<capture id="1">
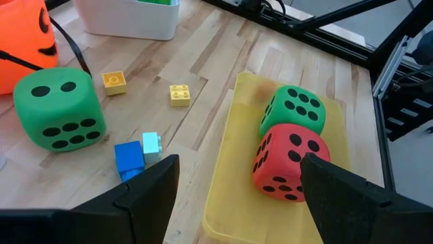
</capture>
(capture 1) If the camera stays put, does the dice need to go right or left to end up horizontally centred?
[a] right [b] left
a
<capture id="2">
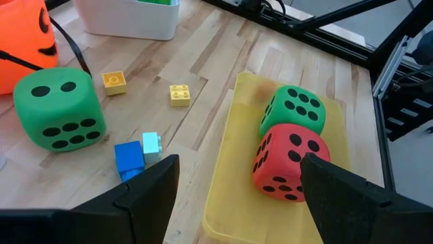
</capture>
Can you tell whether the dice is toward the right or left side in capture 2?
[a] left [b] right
a
